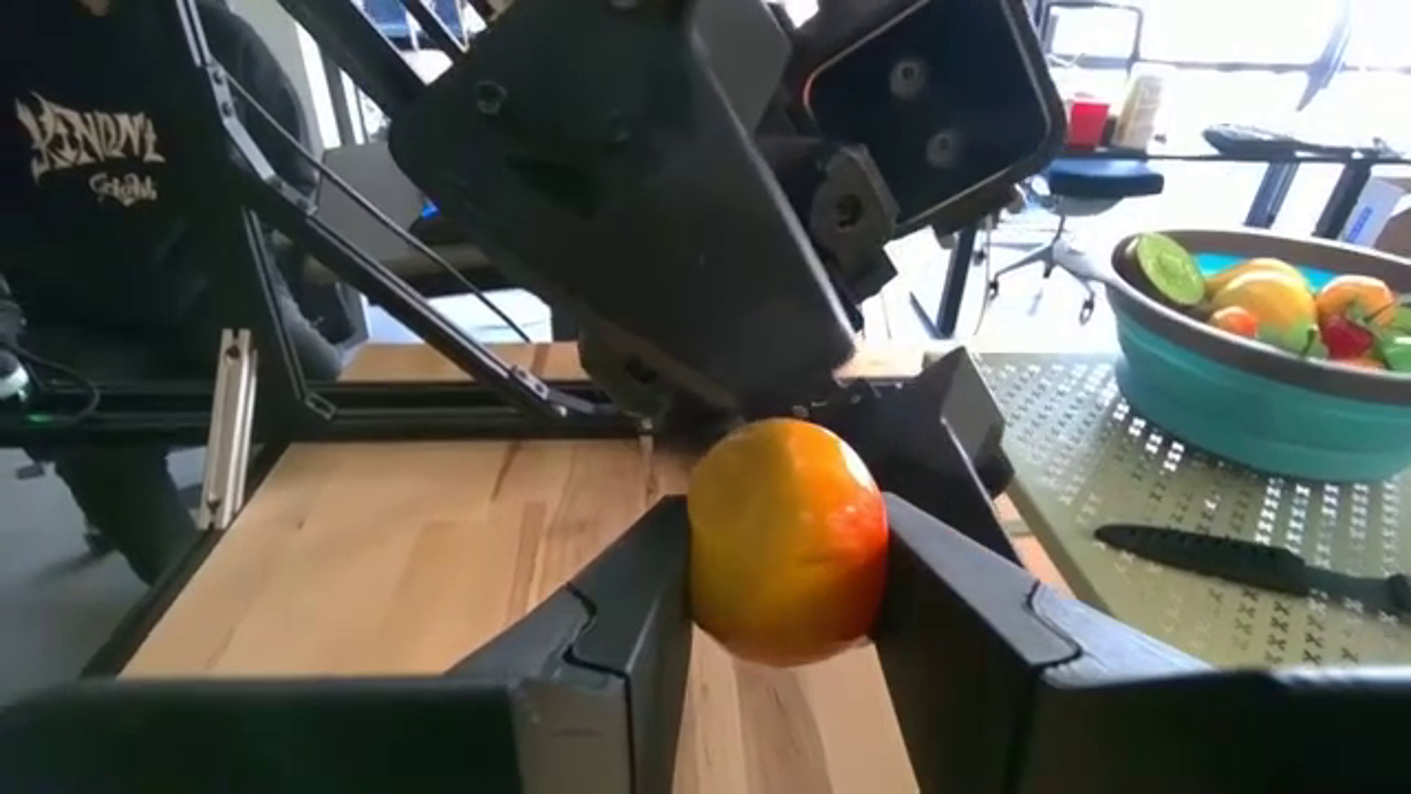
The orange fruit at (790, 543) measures 25 mm across.
The z-distance from the camera to the orange fruit at (790, 543) is 81 mm.
